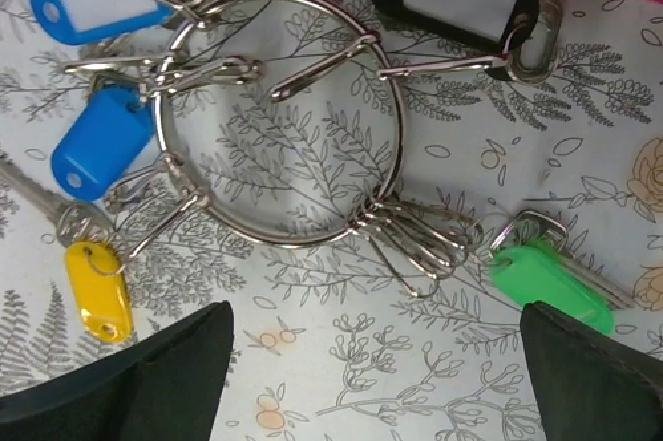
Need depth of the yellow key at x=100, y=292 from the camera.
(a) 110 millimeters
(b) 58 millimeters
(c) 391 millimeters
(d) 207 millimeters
d
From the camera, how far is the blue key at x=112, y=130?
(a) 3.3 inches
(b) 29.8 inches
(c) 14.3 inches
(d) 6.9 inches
d
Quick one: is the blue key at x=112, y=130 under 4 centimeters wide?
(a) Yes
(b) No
a
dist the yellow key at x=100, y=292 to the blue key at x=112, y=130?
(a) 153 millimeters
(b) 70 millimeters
b
